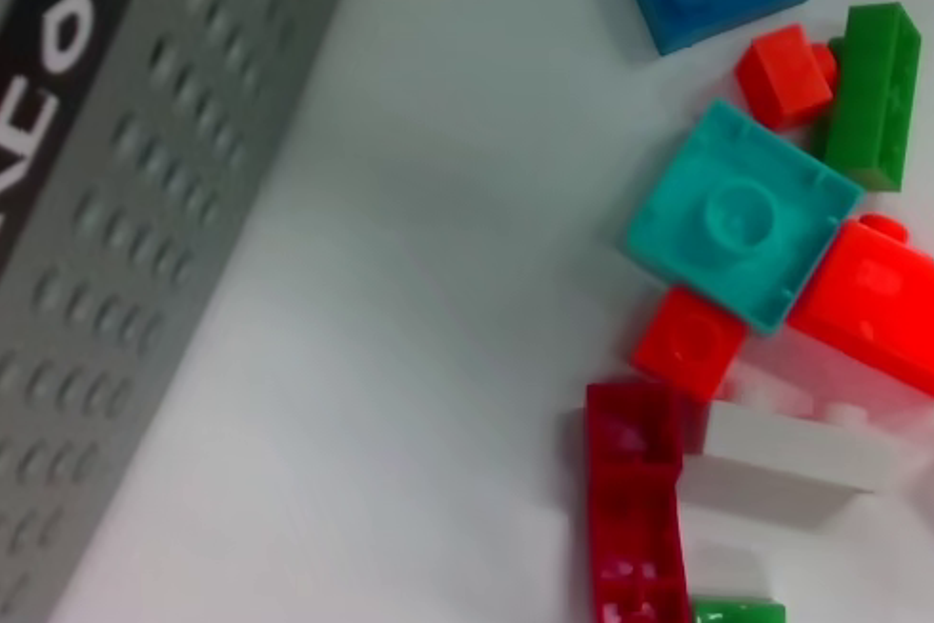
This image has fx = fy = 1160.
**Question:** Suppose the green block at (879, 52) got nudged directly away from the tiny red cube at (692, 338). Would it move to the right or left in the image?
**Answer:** right

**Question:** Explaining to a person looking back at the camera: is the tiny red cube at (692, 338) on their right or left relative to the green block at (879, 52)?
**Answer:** right

